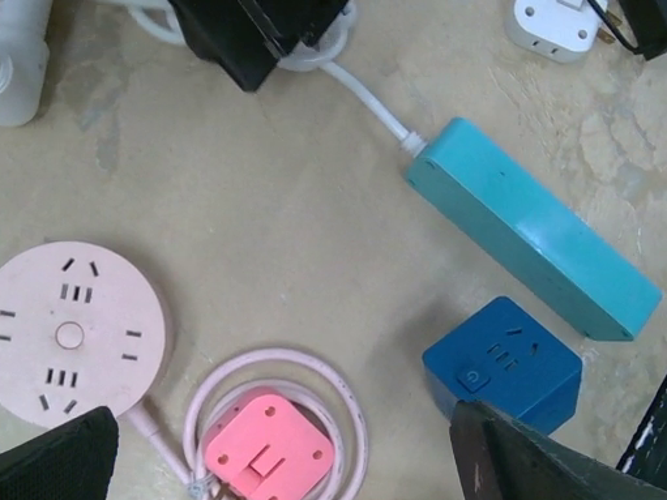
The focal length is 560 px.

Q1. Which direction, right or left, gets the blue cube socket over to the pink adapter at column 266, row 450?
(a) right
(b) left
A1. b

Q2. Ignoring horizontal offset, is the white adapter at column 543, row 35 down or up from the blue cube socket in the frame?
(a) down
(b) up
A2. b

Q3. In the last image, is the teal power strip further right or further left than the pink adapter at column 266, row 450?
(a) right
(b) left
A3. a

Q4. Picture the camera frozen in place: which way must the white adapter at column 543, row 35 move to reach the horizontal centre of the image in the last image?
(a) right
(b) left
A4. b

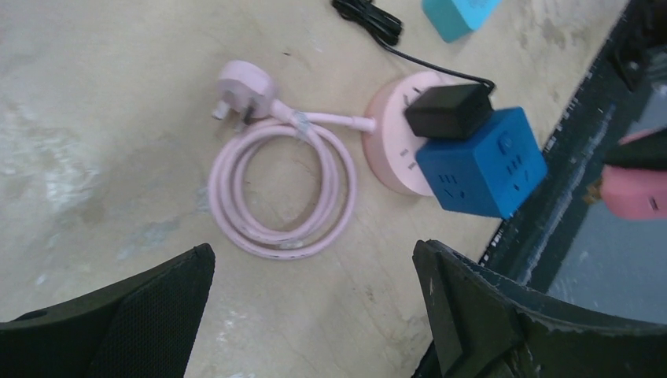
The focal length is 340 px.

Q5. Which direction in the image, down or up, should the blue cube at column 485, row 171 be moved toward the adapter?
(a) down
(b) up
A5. b

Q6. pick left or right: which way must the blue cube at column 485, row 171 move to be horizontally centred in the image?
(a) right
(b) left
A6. b

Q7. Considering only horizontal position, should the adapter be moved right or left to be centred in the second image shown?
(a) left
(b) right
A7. a

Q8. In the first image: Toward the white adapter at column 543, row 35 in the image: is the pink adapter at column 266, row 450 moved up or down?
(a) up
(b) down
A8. a

